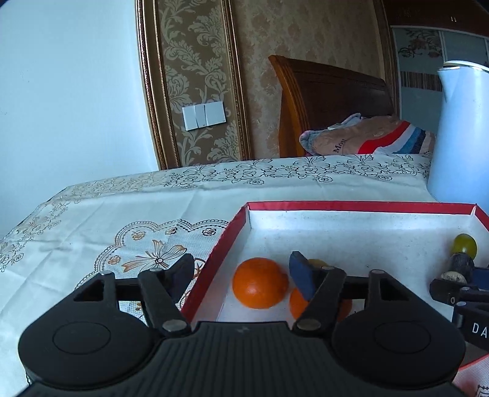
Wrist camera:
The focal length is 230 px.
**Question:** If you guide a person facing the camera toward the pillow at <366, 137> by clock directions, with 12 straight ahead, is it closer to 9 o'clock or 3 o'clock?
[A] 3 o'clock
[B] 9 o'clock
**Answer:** B

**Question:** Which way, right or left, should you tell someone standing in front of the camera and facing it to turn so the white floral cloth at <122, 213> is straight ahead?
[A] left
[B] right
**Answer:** B

